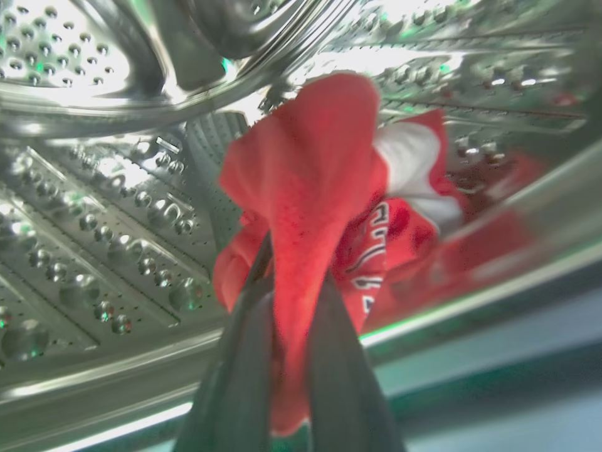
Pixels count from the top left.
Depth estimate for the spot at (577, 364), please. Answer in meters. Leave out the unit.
0.091

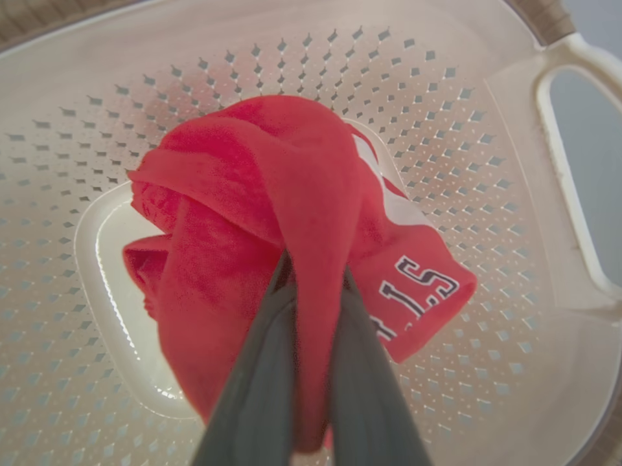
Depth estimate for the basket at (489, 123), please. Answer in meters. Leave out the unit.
0.167

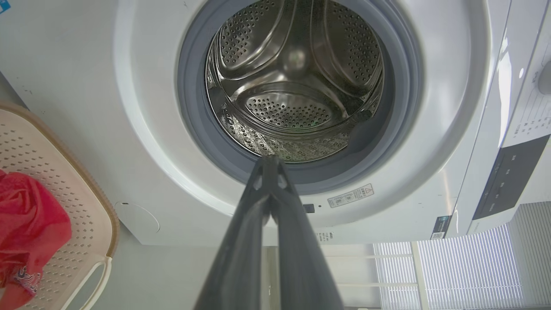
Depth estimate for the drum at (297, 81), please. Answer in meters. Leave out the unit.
0.674

